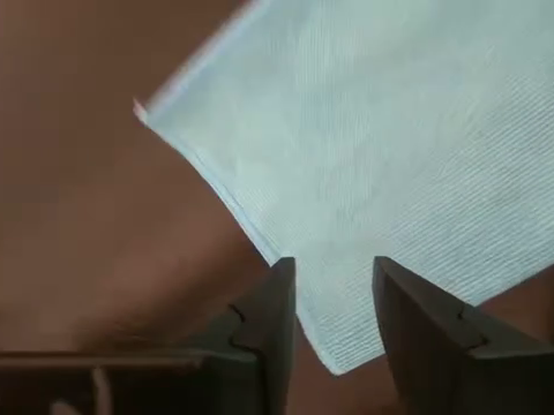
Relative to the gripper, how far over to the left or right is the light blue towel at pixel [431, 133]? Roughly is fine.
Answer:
It comes to 4 centimetres to the right.
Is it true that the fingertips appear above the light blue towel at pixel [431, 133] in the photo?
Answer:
No.
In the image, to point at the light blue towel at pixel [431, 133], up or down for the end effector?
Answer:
Up in the wrist-cam view.
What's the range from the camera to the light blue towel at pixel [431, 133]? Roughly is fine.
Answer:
16 centimetres, roughly.
